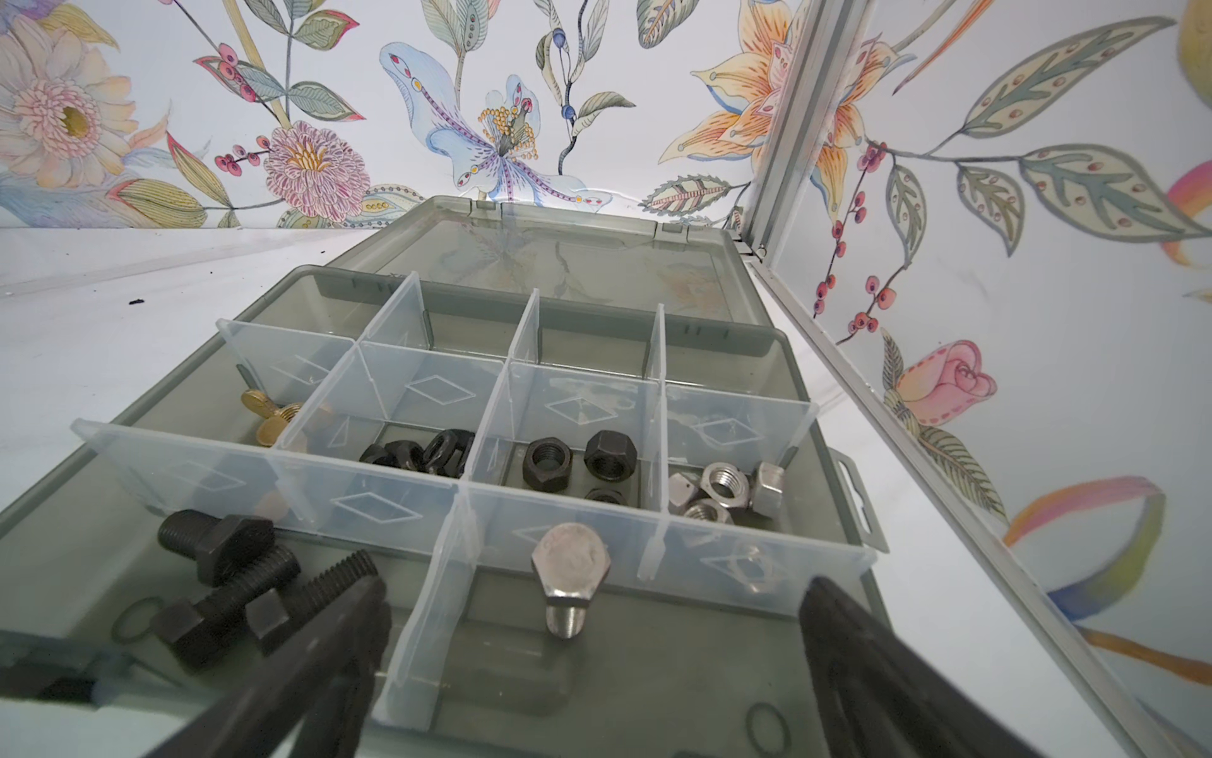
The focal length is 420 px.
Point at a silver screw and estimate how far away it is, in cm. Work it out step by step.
Location: (570, 559)
Opposite edges: (532, 563), (594, 591)
Apparent size = sqrt((594 - 532)^2 + (591 - 563)^2) = 68 px
Actual size ≈ 2.2 cm
Distance = focal length * actual size / apparent size = 420 * 2.2 / 68 = 13.6 cm
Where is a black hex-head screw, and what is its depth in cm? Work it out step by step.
Location: (225, 543)
Opposite edges: (160, 544), (263, 554)
Apparent size = sqrt((263 - 160)^2 + (554 - 544)^2) = 103 px
Actual size ≈ 4.2 cm
Distance = focal length * actual size / apparent size = 420 * 4.2 / 103 = 17.1 cm
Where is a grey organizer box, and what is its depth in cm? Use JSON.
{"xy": [401, 359], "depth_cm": 20.4}
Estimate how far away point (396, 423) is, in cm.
23.6
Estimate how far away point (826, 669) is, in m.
0.087
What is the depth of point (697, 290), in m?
0.371
